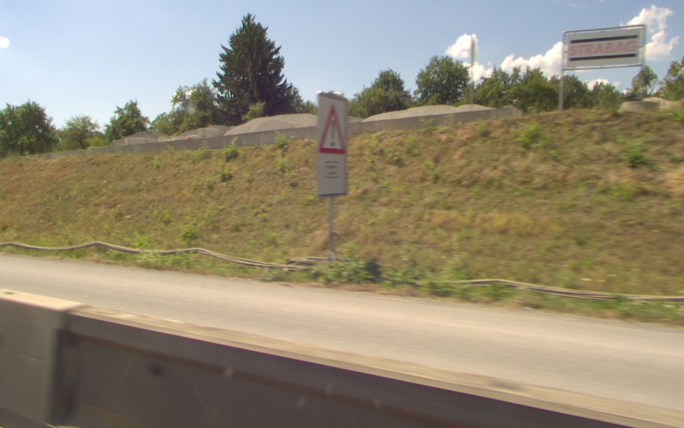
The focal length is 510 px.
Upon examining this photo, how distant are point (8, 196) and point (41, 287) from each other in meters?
17.9

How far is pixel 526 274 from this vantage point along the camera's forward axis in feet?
32.5

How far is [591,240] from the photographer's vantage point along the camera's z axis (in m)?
10.7

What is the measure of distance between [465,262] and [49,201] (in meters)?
18.2

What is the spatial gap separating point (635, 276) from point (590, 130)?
5850mm

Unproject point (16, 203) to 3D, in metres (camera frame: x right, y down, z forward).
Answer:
(-14.35, -0.42, 21.59)

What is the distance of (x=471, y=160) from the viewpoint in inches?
574

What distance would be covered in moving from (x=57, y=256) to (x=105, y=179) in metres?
8.90

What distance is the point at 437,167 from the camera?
586 inches

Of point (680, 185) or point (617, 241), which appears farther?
point (680, 185)

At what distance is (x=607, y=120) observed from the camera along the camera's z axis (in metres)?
14.3

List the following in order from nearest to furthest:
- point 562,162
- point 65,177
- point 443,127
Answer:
point 562,162 < point 443,127 < point 65,177

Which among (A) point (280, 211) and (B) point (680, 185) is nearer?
(B) point (680, 185)

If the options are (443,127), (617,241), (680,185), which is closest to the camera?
(617,241)

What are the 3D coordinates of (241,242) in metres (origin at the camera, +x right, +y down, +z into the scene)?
(-2.79, 0.76, 14.06)

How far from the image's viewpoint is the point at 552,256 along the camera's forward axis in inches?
410

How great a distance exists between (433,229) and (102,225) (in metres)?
11.8

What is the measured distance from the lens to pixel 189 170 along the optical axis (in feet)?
63.9

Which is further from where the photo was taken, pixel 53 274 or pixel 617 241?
pixel 617 241

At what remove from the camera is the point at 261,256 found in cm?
1293

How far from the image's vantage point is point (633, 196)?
38.2 feet

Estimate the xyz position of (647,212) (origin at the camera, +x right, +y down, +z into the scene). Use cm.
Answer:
(629, -5, 1108)

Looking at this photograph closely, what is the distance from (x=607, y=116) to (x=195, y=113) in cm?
6713
